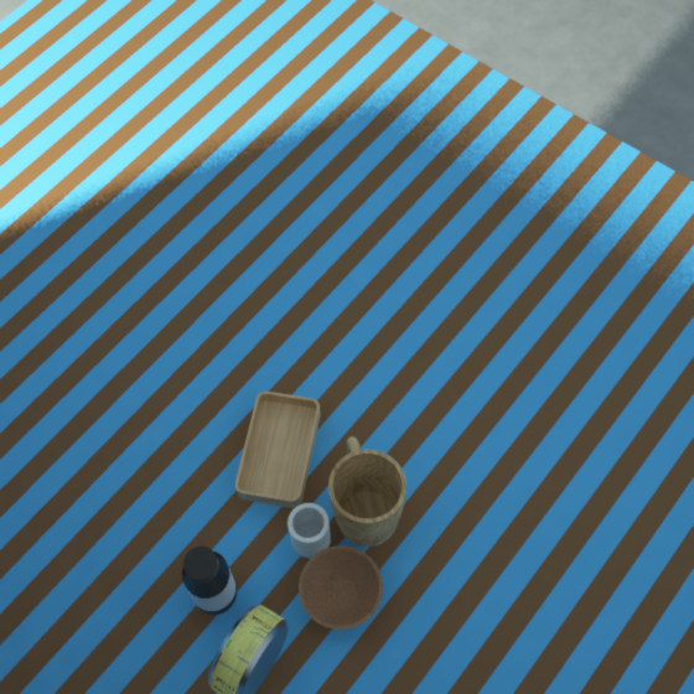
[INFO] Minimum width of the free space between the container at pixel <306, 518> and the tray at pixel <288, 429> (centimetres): 1.7
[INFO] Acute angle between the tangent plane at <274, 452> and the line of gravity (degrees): 90
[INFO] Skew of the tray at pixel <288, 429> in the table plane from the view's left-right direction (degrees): 80
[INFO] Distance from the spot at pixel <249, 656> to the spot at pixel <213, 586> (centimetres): 7.3
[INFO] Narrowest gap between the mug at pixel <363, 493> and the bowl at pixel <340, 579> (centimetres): 0.9
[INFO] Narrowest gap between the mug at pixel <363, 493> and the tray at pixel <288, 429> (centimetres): 3.7
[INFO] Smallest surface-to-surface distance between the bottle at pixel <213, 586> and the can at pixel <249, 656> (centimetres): 3.0
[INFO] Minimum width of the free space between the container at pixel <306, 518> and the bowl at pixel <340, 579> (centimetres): 0.4
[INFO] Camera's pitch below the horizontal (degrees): 62
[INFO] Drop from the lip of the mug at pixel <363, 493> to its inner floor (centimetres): 8.7
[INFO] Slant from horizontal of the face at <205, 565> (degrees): 0
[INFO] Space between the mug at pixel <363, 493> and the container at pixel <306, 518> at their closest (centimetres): 0.7
